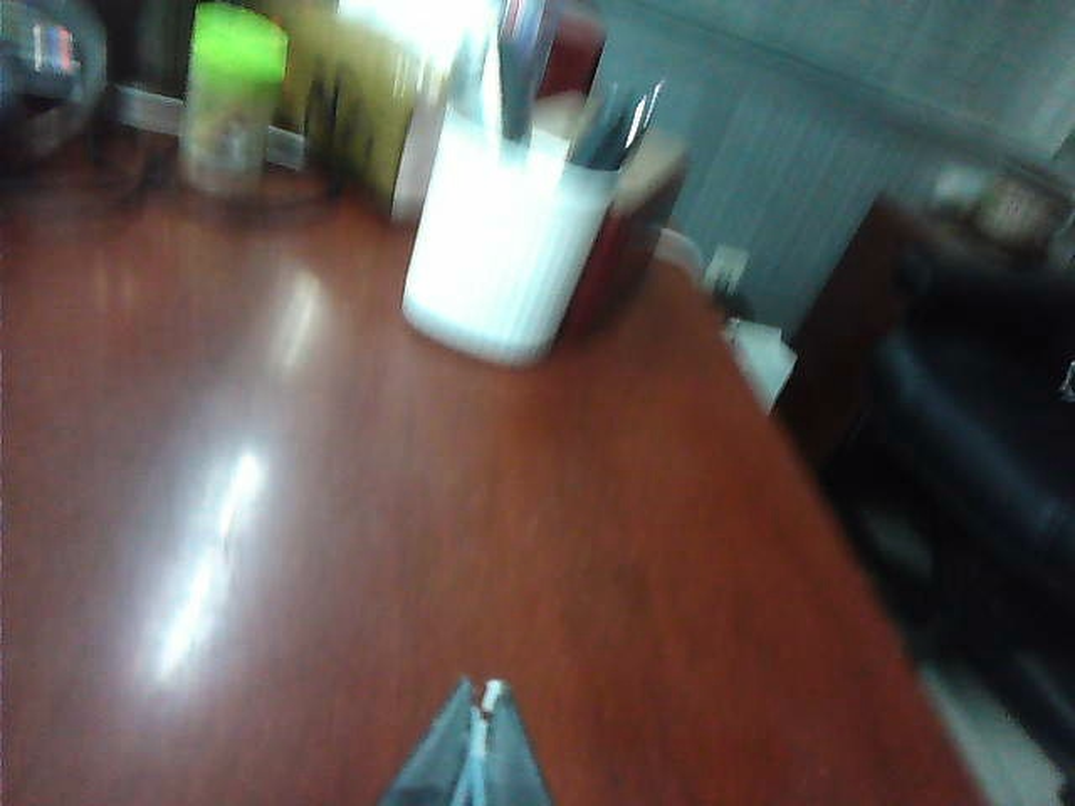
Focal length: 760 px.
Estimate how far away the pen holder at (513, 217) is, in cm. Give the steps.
True size ≈ 8.4 cm
Opposite edges: (421, 221), (582, 264)
Size in the image = √((582 − 421)² + (264 − 221)²) = 167 px
Distance from the camera = focal length × true size ÷ size in the image = 760 × 8.4 ÷ 167 = 38.2 cm
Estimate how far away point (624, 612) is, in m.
0.280
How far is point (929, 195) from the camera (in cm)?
169.7
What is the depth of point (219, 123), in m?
0.445
